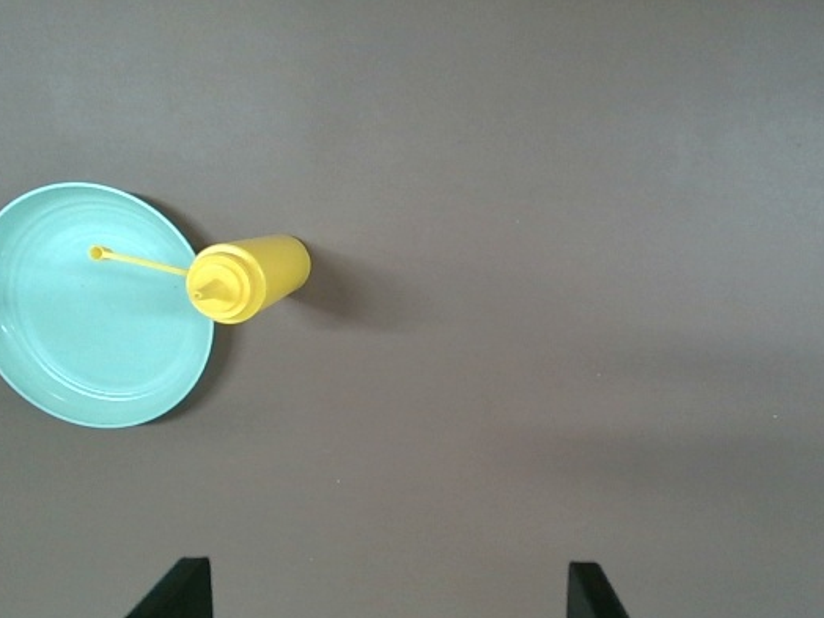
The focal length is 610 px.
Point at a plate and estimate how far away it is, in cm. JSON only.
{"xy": [101, 343], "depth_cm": 50.5}
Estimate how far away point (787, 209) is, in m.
0.477
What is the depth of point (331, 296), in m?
0.499
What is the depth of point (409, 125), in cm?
46.9
